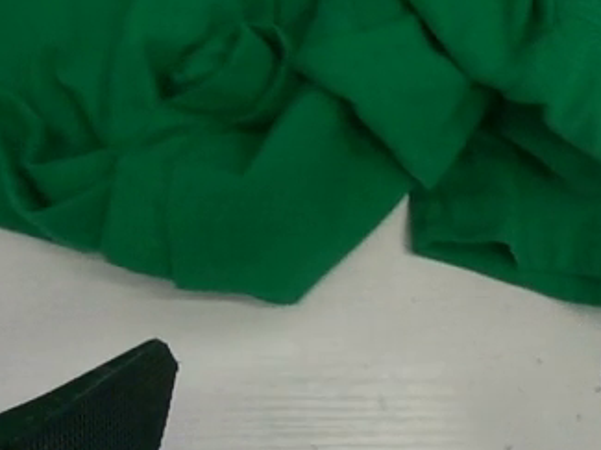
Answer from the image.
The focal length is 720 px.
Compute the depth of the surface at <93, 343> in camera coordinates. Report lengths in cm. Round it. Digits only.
28

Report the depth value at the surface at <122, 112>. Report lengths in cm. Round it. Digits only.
26

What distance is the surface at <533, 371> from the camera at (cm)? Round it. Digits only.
30

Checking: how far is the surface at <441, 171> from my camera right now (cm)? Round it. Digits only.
27

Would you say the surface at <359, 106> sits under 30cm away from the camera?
yes

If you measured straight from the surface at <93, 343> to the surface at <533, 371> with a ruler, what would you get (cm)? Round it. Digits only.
18

